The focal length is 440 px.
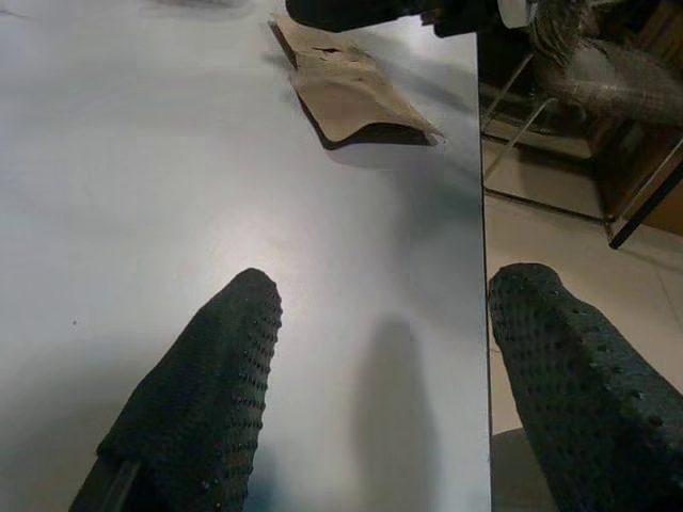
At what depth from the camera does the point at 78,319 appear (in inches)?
4.91

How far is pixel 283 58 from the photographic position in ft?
0.834

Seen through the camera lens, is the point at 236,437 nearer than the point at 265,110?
Yes

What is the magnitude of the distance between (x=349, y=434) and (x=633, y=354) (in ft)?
0.244

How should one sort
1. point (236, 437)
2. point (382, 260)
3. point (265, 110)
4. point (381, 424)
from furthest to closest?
point (265, 110) > point (382, 260) > point (381, 424) > point (236, 437)

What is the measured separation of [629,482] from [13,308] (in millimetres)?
149

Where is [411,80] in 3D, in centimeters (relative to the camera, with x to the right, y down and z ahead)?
(4.0, -10.6, 26.3)

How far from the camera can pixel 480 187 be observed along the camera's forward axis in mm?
206

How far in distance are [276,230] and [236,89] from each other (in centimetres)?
10.3

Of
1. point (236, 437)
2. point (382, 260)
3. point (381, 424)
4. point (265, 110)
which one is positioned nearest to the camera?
point (236, 437)

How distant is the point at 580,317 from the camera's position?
0.074 meters

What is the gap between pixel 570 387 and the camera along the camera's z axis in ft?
0.224

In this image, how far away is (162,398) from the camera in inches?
2.39

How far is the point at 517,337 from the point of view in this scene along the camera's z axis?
3.45 inches

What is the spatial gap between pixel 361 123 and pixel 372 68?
7.3cm

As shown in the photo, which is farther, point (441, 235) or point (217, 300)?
point (441, 235)

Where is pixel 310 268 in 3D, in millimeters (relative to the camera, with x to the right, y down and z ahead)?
(-12, 5, 153)

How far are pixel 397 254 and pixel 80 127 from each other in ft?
0.468

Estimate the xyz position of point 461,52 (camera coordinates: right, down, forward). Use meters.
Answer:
(0.081, -0.142, 0.302)

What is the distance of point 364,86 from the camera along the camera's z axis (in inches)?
8.98

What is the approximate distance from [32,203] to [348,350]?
12.0 cm

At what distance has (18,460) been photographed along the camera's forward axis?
100mm

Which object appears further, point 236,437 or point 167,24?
point 167,24
